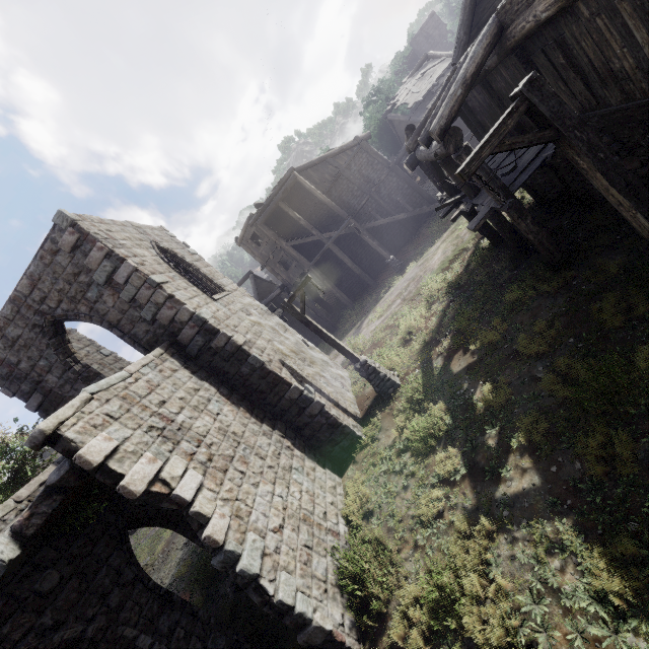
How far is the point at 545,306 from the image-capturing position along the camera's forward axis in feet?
28.5

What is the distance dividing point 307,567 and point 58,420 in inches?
217

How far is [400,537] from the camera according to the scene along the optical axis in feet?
24.1

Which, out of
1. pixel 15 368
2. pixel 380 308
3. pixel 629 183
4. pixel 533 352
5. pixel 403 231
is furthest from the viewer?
pixel 403 231

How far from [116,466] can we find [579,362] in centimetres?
912

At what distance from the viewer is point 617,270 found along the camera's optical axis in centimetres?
737

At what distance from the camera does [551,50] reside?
6453mm

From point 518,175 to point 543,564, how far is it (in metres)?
8.69

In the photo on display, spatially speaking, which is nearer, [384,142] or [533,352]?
[533,352]

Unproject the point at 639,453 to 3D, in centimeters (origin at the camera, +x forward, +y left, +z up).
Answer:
(469, -455, -187)

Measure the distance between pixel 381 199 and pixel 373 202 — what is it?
0.67 metres

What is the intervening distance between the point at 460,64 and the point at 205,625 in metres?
15.9

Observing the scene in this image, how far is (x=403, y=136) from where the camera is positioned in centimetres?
2811

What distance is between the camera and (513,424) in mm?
7047

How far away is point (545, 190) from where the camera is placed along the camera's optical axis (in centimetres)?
1180

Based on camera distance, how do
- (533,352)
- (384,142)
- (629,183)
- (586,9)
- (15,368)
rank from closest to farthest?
(629,183)
(586,9)
(533,352)
(15,368)
(384,142)

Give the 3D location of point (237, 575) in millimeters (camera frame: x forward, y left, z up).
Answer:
(5828, 1557, -4508)

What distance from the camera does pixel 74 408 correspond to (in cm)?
600

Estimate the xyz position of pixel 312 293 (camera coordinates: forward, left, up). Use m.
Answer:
(30.73, 1.10, 2.93)

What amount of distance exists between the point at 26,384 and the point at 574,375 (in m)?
15.0

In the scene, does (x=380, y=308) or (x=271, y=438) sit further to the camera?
(x=380, y=308)

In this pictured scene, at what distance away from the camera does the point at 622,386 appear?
18.4 ft

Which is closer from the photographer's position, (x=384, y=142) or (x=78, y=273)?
(x=78, y=273)
